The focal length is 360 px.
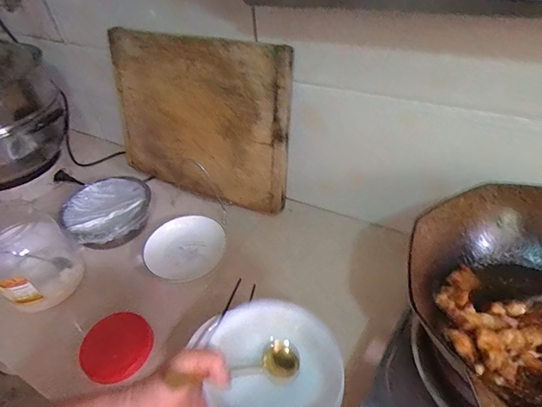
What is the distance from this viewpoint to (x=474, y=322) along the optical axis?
42.5 centimetres

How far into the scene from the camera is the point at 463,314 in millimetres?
433

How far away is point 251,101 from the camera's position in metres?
0.670

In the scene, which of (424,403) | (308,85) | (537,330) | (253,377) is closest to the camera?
(253,377)

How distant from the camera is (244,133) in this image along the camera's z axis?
702 millimetres

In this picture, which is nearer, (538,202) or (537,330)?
(537,330)

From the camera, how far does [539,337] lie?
414 millimetres

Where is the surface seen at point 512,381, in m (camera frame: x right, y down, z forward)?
(0.258, 0.189, 0.381)

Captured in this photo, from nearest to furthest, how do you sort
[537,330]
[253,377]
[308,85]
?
1. [253,377]
2. [537,330]
3. [308,85]

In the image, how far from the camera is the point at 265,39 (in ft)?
2.089

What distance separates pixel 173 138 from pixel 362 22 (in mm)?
474

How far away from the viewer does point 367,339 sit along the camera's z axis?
0.594 meters

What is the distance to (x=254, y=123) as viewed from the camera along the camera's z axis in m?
0.683

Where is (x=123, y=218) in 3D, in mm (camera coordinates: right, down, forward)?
(-328, 34, 793)

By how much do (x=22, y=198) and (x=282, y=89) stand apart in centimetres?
86.3

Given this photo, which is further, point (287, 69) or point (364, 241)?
point (364, 241)

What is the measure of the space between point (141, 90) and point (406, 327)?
69.4 centimetres

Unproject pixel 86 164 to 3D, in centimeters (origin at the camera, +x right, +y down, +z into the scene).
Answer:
(-56.0, -11.7, 108.4)

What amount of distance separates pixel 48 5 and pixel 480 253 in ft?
2.667

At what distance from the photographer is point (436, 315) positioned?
48.4cm

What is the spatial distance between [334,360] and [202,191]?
0.580m

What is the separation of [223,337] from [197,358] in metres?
0.052

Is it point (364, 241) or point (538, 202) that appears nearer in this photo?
point (538, 202)
